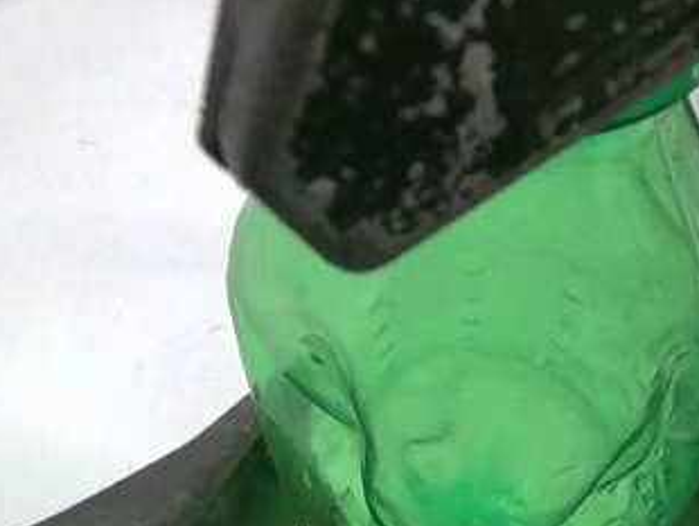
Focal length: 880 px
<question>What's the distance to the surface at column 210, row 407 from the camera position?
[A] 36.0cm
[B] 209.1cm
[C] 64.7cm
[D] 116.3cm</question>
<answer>[A] 36.0cm</answer>
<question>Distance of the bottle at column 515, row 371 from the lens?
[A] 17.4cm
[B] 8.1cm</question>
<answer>[B] 8.1cm</answer>
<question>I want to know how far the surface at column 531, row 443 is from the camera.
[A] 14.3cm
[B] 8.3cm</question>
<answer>[B] 8.3cm</answer>
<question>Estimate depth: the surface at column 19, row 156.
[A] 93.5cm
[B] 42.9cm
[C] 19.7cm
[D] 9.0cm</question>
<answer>[B] 42.9cm</answer>
